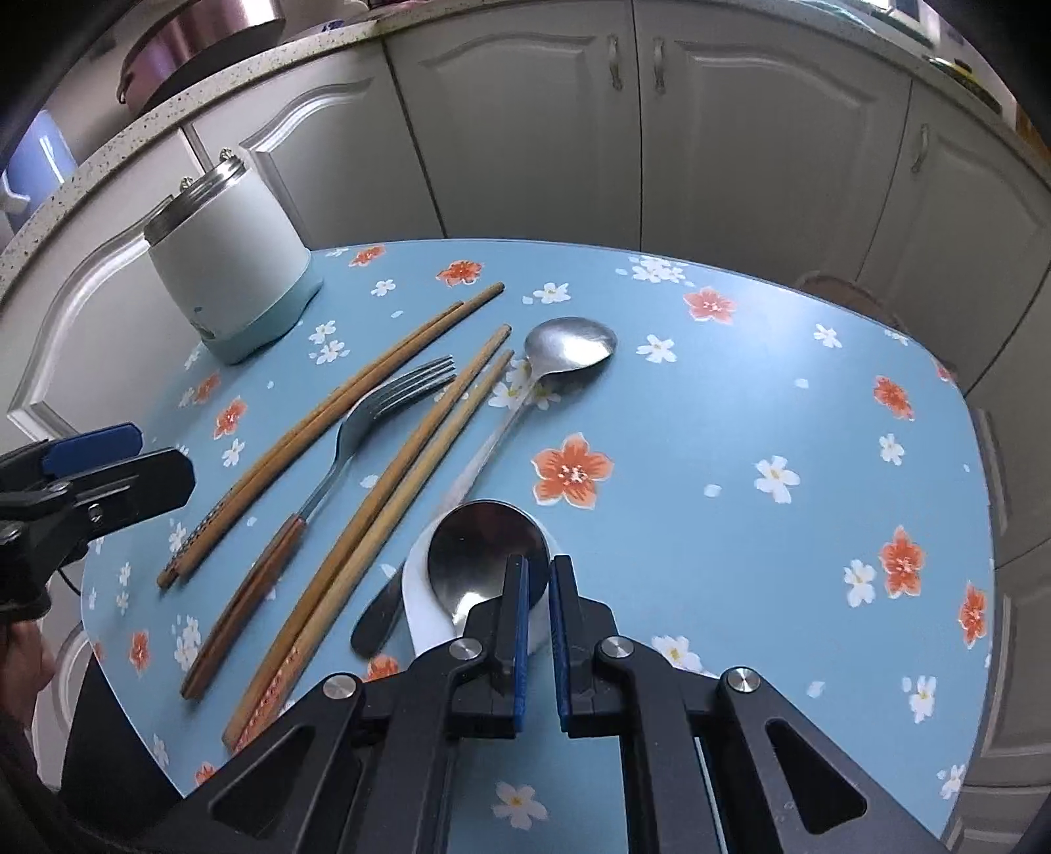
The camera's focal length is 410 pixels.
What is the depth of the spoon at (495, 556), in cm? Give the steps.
Real size ≈ 3.8 cm
Opposite edges: (428, 579), (544, 540)
Size in pixels = √((544 − 428)² + (579 − 540)²) = 122 px
Distance = focal length × real size / size in pixels = 410 × 3.8 / 122 = 12.8 cm
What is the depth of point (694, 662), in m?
0.115
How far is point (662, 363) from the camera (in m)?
0.174
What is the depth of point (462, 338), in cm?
19.8
